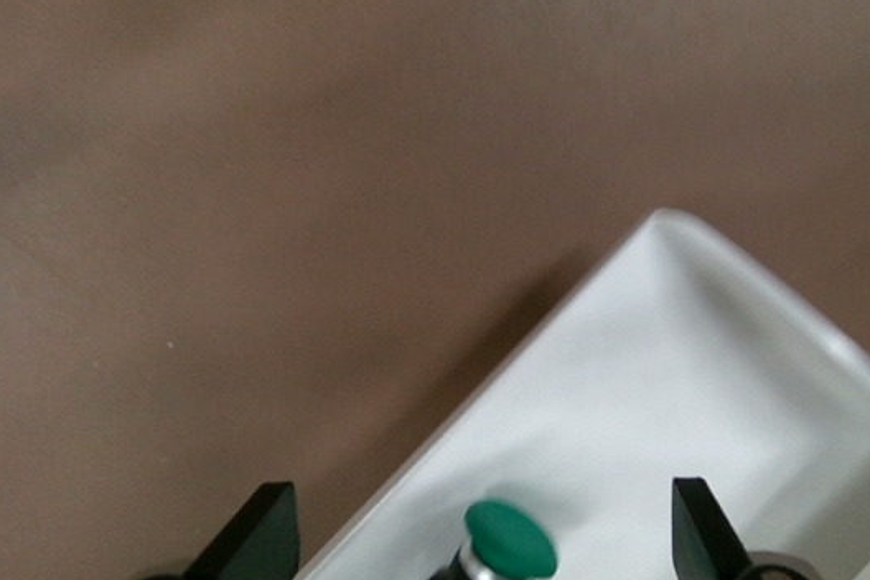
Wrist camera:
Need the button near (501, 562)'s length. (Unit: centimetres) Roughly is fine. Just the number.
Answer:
4
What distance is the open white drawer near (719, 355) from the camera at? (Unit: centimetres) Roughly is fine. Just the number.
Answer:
26
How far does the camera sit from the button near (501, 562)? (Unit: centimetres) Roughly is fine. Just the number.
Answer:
22
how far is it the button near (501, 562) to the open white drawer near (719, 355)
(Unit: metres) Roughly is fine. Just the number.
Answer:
0.12
